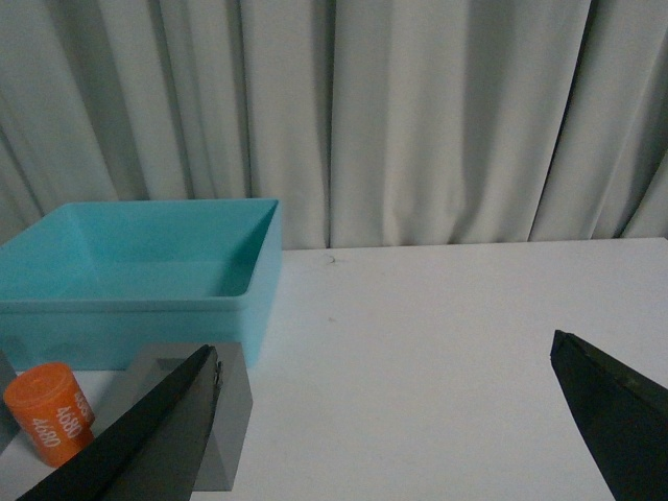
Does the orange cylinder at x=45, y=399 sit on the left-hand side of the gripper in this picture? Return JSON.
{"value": true}
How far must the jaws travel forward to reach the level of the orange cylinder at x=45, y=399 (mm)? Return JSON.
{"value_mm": 143}
